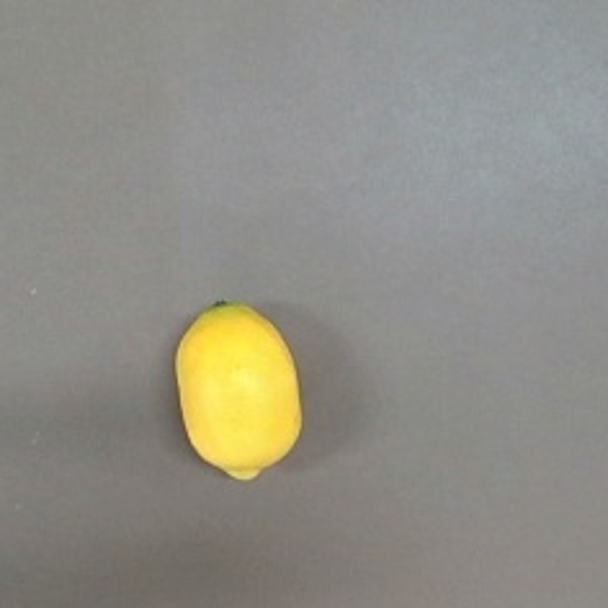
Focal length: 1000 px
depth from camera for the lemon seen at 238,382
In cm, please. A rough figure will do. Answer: 50 cm
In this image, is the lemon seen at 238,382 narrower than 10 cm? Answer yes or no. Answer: yes
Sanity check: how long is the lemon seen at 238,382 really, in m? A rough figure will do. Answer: 0.09 m
